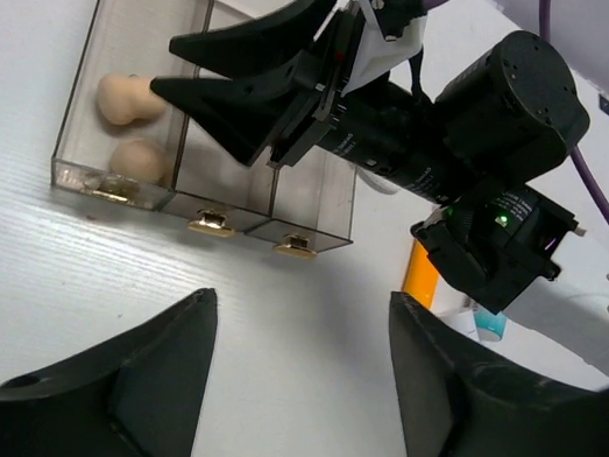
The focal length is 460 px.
### Quick check: fingertips to the orange tube, along the approach axis, how far?
(a) 68.8 cm (b) 20.8 cm (c) 37.8 cm (d) 125.0 cm
(b)

### So is the orange tube left of the fingers, or right of them?
(a) left (b) right
(b)

